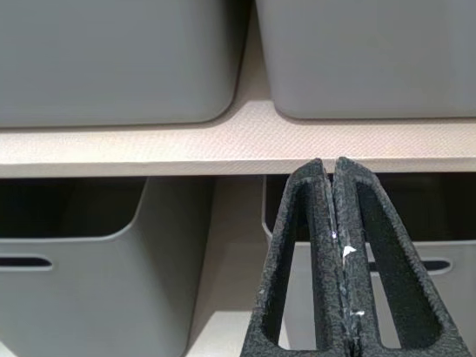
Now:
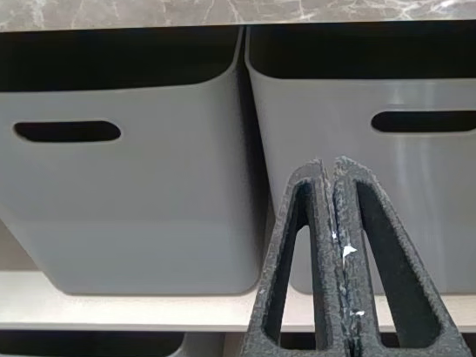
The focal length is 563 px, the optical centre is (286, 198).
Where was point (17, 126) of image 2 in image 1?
out of view
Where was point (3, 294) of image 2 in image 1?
out of view
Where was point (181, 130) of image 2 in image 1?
out of view
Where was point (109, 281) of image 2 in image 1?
[18, 102]
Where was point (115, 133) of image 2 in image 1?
out of view
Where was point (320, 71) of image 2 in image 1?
out of view
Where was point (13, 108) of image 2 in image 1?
out of view
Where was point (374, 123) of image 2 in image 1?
out of view
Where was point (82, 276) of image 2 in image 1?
out of view
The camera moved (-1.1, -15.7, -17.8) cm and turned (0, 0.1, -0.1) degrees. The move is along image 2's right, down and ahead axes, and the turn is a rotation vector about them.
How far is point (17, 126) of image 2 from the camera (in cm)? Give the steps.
Same point in image 1: out of view, so can't triangulate
Estimated depth ≈ 41.2 cm
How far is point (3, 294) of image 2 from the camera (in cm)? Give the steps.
Same point in image 1: out of view, so can't triangulate
Estimated depth ≈ 61.8 cm
